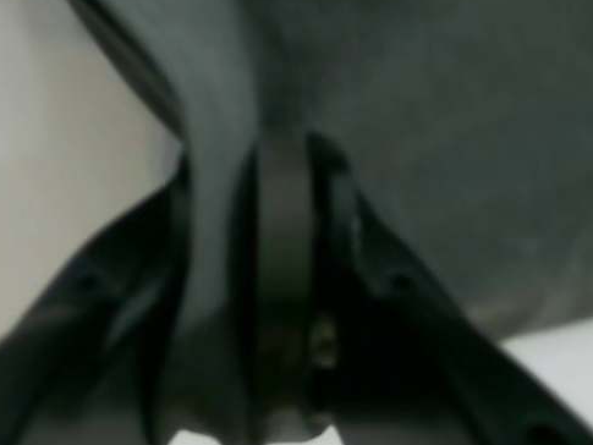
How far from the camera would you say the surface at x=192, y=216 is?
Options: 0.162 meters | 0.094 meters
0.094 meters
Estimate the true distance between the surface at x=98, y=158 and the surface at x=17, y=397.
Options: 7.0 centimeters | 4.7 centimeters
7.0 centimeters
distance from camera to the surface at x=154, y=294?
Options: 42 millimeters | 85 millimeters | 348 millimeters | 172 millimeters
85 millimeters
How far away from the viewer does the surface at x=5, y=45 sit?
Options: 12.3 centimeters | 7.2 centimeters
12.3 centimeters
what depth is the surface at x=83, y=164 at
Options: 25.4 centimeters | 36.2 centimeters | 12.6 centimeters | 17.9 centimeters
12.6 centimeters
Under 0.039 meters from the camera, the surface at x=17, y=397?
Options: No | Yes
No
